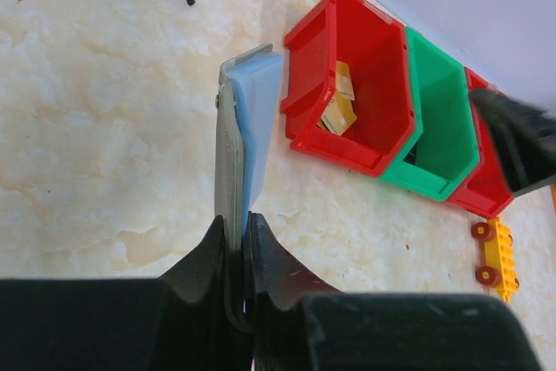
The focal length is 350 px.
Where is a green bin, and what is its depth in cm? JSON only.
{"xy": [436, 159], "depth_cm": 45.3}
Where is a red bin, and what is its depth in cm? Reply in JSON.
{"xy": [345, 32], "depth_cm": 41.3}
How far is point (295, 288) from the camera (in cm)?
7.8
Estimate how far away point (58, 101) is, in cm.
26.6
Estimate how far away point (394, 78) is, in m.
0.39
